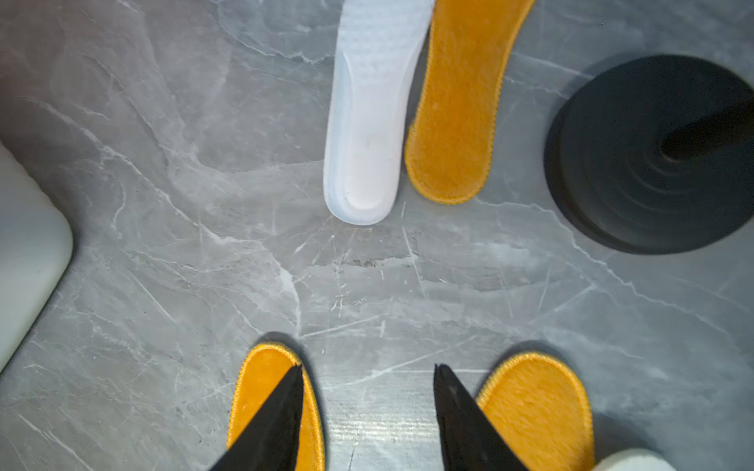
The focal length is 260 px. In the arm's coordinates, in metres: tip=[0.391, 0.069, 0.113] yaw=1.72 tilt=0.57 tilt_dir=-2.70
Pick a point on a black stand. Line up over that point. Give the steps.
Black stand: pixel (650, 149)
Where the gripper would land: (395, 315)
Error right in the picture ≈ 0.155 m
Error up in the picture ≈ 0.101 m
Picture right, in the arm's axes = (cos(yaw), sin(yaw)) = (cos(1.72), sin(1.72)) = (-0.149, 0.989)
Picture up, in the arm's axes = (-sin(yaw), cos(yaw)) = (-0.989, -0.149)
Move = error right × picture right + error up × picture up = 0.155 × (-0.149, 0.989) + 0.101 × (-0.989, -0.149) = (-0.123, 0.138) m
Target = tip + move = (0.391, 0.069) + (-0.123, 0.138) = (0.268, 0.207) m
Length of the move = √((-0.123)² + 0.138²) = 0.185 m
Lined up already (within 0.02 m)? 0.185 ≥ 0.02, so no
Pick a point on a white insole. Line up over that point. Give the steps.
White insole: pixel (383, 26)
Where the gripper would land: (395, 315)
Error right in the picture ≈ -0.008 m
Error up in the picture ≈ 0.205 m
Picture right, in the arm's axes = (cos(yaw), sin(yaw)) = (cos(1.72), sin(1.72)) = (-0.149, 0.989)
Picture up, in the arm's axes = (-sin(yaw), cos(yaw)) = (-0.989, -0.149)
Move = error right × picture right + error up × picture up = -0.008 × (-0.149, 0.989) + 0.205 × (-0.989, -0.149) = (-0.202, -0.038) m
Target = tip + move = (0.391, 0.069) + (-0.202, -0.038) = (0.189, 0.031) m
Length of the move = √((-0.202)² + (-0.038)²) = 0.206 m
Lined up already (within 0.02 m)? 0.206 ≥ 0.02, so no
